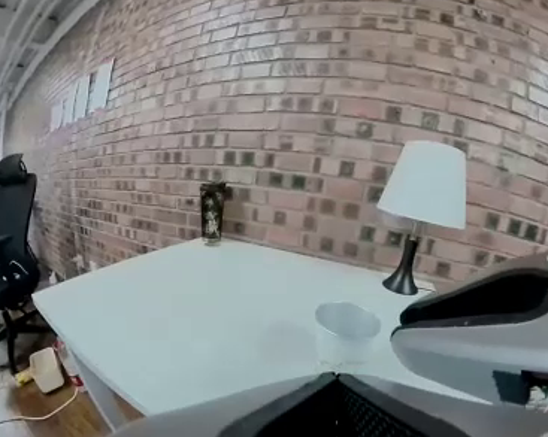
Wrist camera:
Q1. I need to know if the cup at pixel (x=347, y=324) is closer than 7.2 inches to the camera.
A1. No

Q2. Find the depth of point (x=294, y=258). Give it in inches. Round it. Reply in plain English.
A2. Looking through the camera, point (x=294, y=258) is about 27 inches away.

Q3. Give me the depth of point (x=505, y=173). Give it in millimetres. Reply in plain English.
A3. The distance from the camera to point (x=505, y=173) is 445 millimetres.

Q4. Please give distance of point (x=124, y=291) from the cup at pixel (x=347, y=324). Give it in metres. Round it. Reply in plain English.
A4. Measured point to point, point (x=124, y=291) and the cup at pixel (x=347, y=324) are 0.44 metres apart.

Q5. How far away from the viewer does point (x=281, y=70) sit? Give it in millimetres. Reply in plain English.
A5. Point (x=281, y=70) appears at a camera distance of 733 millimetres.

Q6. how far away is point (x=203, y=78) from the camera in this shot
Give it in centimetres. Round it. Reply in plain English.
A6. Measured from the camera, point (x=203, y=78) is 88 centimetres away.

